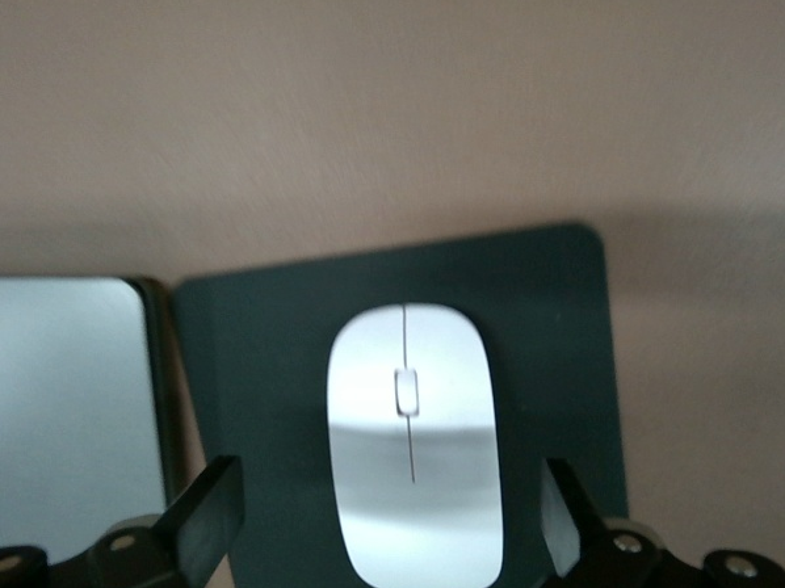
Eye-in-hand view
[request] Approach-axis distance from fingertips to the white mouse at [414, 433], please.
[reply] about 0.8 cm
